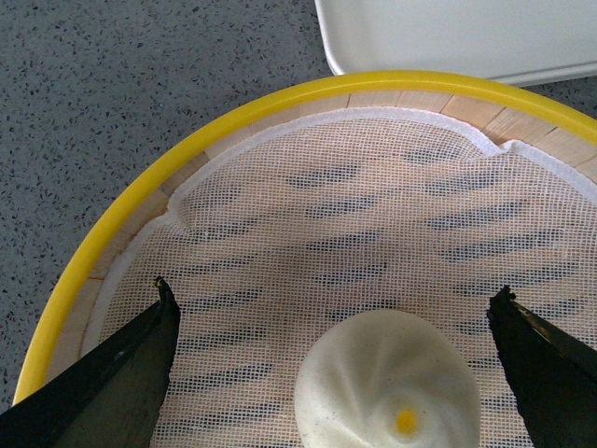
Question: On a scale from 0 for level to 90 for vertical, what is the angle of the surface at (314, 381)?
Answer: 48°

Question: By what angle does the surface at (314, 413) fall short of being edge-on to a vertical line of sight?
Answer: 48°

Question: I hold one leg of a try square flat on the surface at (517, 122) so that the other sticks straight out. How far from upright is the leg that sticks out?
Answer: 79°

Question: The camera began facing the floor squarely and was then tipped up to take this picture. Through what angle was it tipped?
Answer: 14°

